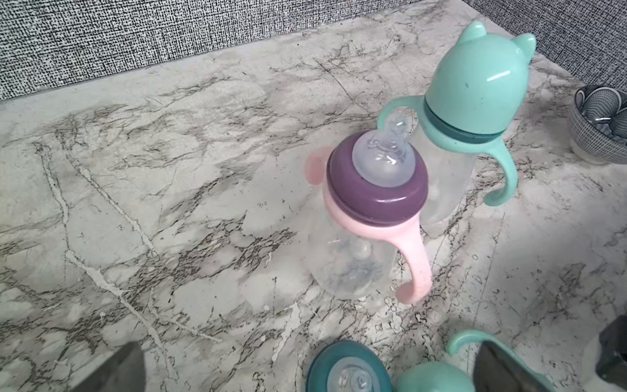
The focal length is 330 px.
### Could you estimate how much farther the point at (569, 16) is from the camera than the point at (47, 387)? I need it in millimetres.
It's 335 mm deeper.

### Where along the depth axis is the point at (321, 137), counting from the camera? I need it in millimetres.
It's 400 mm away.

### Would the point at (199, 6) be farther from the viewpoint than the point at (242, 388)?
Yes

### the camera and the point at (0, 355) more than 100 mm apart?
Yes

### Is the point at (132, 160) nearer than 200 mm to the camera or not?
No

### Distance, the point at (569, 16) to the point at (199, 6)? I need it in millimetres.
Looks like 633 mm.

